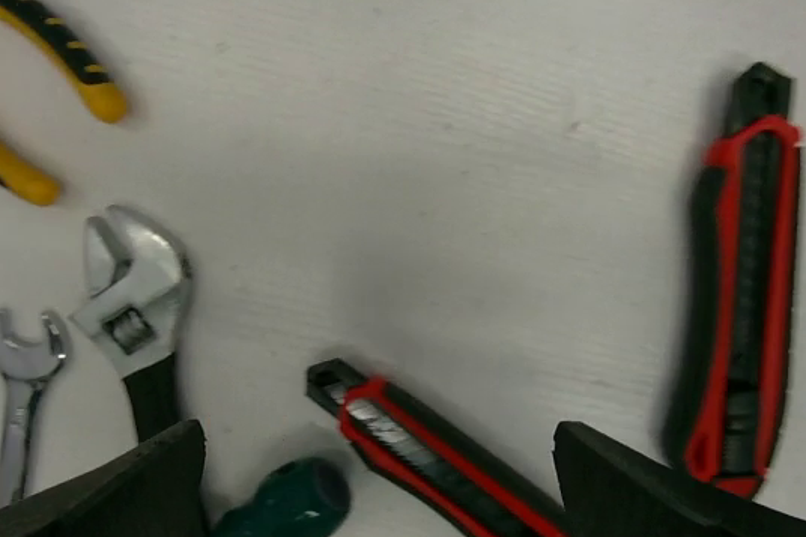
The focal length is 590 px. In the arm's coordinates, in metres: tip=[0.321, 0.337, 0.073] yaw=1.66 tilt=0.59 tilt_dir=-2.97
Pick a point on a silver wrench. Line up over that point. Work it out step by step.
Silver wrench: at (26, 364)
Going straight down, the gripper lands at: (392, 353)
Error right in the picture ≈ -0.149 m
Error up in the picture ≈ -0.005 m
Picture right, in the arm's axes = (cos(yaw), sin(yaw)) = (cos(1.66), sin(1.66)) = (-0.089, 0.996)
Picture up, in the arm's axes = (-sin(yaw), cos(yaw)) = (-0.996, -0.089)
Move = error right · picture right + error up · picture up = -0.149 · (-0.089, 0.996) + (-0.005) · (-0.996, -0.089) = (0.018, -0.148) m
Target = tip + move = (0.321, 0.337) + (0.018, -0.148) = (0.339, 0.189) m
Distance to move = √(0.018² + (-0.148)²) = 0.149 m
Already lined up (within 0.02 m)? 0.149 ≥ 0.02, so no
